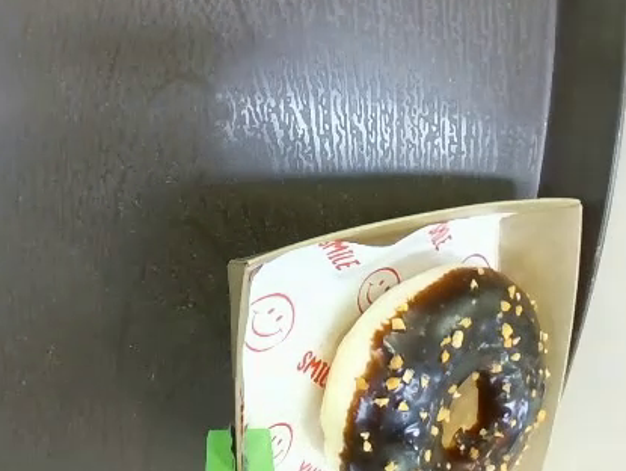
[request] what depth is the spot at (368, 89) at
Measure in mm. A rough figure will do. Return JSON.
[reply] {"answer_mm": 188}
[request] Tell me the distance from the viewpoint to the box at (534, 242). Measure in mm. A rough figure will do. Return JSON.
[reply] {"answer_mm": 185}
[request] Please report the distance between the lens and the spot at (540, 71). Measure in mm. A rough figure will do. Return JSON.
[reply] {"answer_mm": 197}
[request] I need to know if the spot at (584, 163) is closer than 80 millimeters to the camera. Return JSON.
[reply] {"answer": false}
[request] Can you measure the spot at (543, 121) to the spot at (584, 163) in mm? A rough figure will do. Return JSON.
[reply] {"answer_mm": 23}
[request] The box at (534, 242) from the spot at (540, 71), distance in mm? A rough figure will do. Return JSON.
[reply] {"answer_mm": 68}
